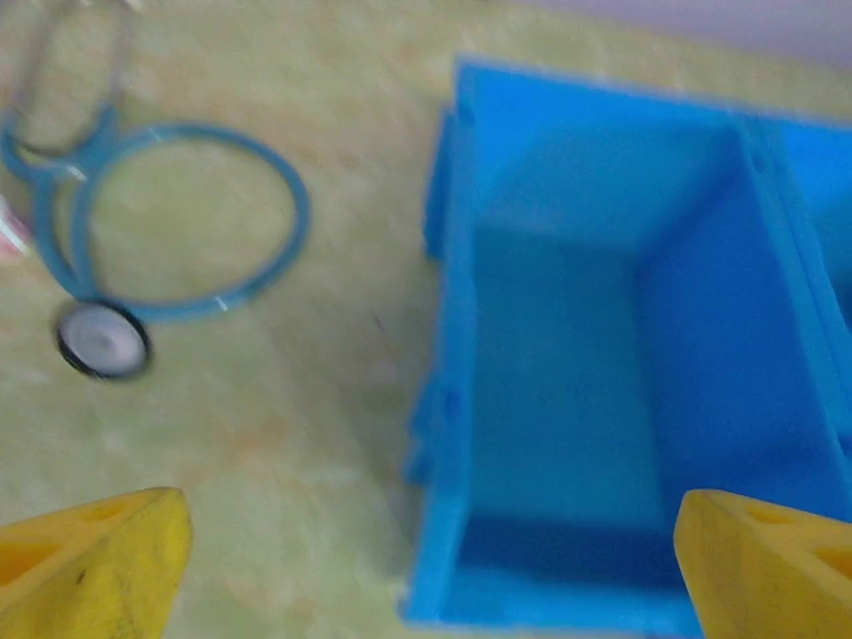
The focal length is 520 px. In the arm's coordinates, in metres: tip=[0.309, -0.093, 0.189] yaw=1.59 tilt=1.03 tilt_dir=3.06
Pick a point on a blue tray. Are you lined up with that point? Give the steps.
Blue tray: pixel (643, 346)
Going straight down, the gripper lands at: (371, 562)
Gap right in the image ≈ 0.150 m
Gap up in the image ≈ 0.119 m
Image right, in the arm's axes = (cos(yaw), sin(yaw)) = (cos(1.59), sin(1.59)) = (-0.019, 1.000)
Image up, in the arm's axes = (-sin(yaw), cos(yaw)) = (-1.000, -0.019)
Move = gap right · image right + gap up · image up = 0.150 · (-0.019, 1.000) + 0.119 · (-1.000, -0.019) = (-0.122, 0.148) m
Target = tip + move = (0.309, -0.093) + (-0.122, 0.148) = (0.187, 0.055) m
Length of the move = √((-0.122)² + 0.148²) = 0.192 m
Lined up (within 0.02 m)? 0.192 ≥ 0.02, so no
